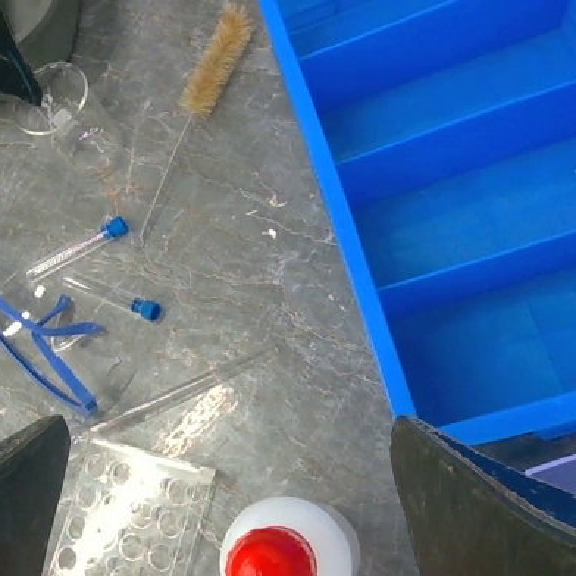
**If you swept your eyes up from the bottom edge of the picture, which of the white squeeze bottle at 288,564 or the thin brush at 229,40 would you come to first?**
the white squeeze bottle

**Reading the photo row by row from the bottom, which of the thin brush at 229,40 or the white squeeze bottle at 288,564 would you reach first?**
the white squeeze bottle

**Which side edge of the image, left or right, would the blue bin at 510,147 reach if pushed sideways along the longest route out?**
left

**Using a heat-style depth colormap where near is light and far is dark, would the thin brush at 229,40 or the white squeeze bottle at 288,564 be the lighter patch? Answer the thin brush at 229,40 or the white squeeze bottle at 288,564.**
the white squeeze bottle

